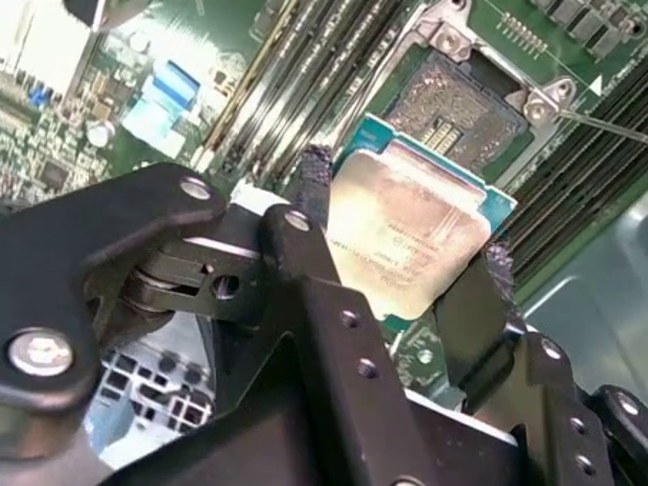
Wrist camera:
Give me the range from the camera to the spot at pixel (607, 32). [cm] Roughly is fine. 21 centimetres
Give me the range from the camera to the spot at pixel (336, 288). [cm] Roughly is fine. 9 centimetres
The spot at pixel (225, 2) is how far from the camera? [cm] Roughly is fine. 22 centimetres
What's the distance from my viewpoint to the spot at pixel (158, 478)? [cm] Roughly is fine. 6 centimetres
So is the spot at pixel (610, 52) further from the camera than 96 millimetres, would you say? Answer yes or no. yes
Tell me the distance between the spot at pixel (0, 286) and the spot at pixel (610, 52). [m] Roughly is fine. 0.23 metres
